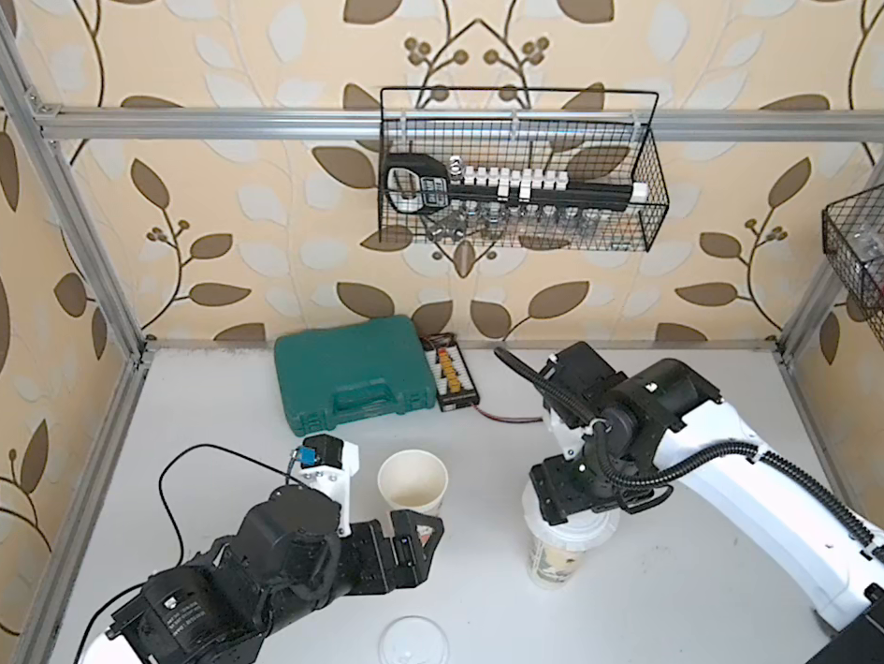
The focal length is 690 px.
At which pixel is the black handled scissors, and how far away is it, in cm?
(417, 182), 85.2 cm
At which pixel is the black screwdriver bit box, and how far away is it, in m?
(444, 345), 1.225 m
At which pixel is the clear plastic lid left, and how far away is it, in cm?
(413, 650), 87.7 cm
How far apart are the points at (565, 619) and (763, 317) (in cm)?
68.4
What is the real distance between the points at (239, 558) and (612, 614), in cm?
60.1
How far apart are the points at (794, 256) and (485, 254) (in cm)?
50.7
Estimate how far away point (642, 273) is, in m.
1.153
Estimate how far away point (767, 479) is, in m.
0.510
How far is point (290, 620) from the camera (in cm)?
54.6
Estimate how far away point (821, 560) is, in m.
0.470
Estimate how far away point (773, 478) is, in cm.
50.8
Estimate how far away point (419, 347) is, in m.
1.182
